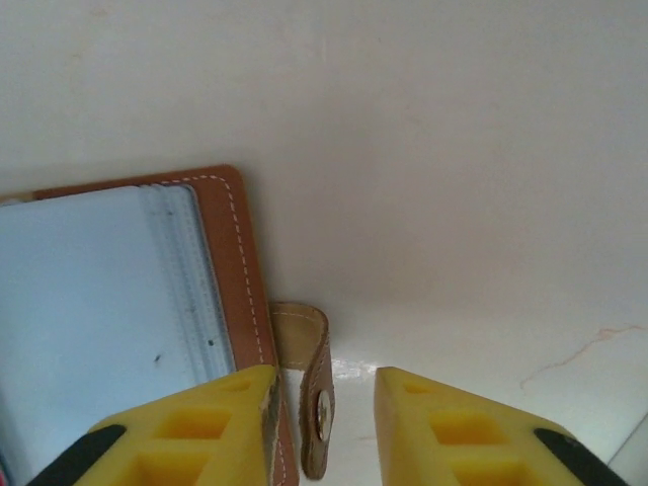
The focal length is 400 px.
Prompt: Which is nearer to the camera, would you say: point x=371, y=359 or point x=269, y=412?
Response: Point x=269, y=412.

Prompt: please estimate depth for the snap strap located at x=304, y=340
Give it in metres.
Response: 0.119 m.

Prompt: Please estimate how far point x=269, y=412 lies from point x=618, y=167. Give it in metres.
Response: 0.111 m.

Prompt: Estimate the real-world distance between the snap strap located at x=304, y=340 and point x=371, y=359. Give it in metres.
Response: 0.022 m.

